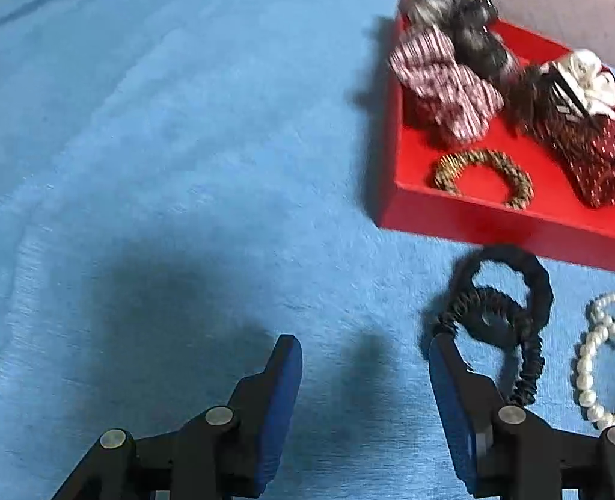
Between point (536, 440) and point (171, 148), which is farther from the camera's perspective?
point (171, 148)

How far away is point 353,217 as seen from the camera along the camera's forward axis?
17.9cm

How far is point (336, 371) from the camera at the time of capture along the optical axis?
14.2 cm

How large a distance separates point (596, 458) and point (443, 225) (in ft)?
0.418

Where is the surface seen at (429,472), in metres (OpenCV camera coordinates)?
(0.045, 0.088, 0.121)

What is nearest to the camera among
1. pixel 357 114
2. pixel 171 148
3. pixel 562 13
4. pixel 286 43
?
pixel 171 148

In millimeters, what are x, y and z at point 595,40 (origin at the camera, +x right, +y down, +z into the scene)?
(395, -307, 344)

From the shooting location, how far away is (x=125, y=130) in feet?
0.642

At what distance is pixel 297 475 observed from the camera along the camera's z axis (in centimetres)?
12.1

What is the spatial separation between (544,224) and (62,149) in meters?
0.273

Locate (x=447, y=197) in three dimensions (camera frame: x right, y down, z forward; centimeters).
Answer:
(6.0, -2.3, 14.9)

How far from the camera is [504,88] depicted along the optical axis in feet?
0.746

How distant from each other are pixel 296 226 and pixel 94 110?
16.2 centimetres

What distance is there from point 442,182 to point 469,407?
134 mm

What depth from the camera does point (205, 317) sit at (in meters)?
0.150

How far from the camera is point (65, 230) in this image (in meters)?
0.162

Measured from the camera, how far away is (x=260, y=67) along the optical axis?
0.770 feet

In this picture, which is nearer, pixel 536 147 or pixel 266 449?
pixel 266 449

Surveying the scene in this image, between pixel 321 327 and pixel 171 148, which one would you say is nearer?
pixel 321 327

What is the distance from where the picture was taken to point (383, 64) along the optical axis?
0.821ft

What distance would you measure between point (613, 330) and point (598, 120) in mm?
159

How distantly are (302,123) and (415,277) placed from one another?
0.110 m

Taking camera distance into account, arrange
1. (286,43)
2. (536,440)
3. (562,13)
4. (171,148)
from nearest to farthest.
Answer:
(536,440)
(171,148)
(286,43)
(562,13)
